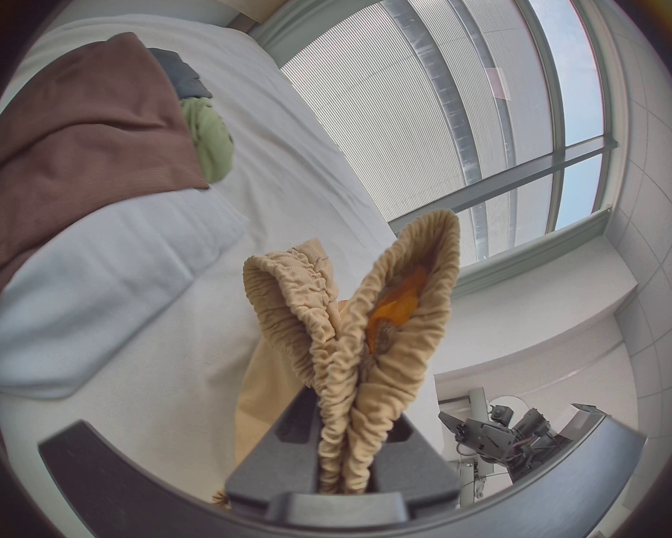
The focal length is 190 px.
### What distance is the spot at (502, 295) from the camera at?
About 160.2 cm.

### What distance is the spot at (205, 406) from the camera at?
About 12.6 cm.

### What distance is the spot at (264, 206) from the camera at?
About 28.6 cm.

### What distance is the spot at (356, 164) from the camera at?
About 114.9 cm.

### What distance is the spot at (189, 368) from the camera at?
About 13.2 cm.

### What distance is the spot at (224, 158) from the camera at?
About 20.3 cm.

